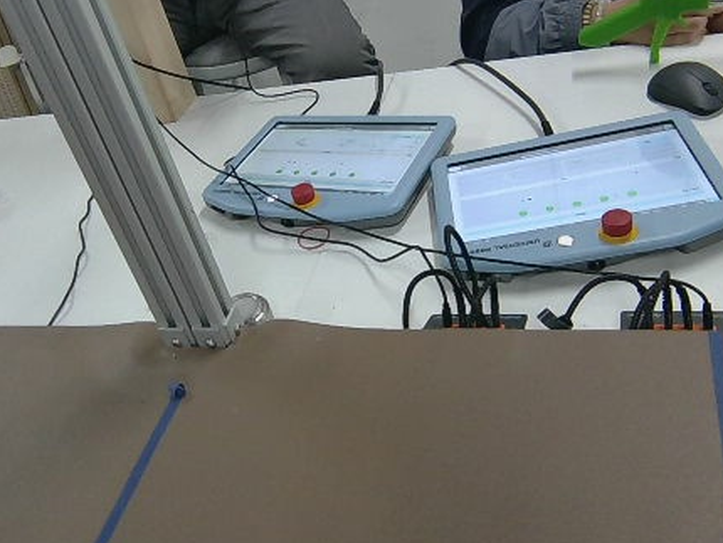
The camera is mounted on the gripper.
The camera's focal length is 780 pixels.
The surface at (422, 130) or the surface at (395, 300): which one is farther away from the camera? surface at (422, 130)
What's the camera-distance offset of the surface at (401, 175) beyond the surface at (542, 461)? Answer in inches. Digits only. 17
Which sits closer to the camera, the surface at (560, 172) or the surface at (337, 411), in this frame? surface at (337, 411)
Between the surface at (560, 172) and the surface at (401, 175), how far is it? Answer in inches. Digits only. 7
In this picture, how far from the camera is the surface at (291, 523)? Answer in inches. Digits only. 20
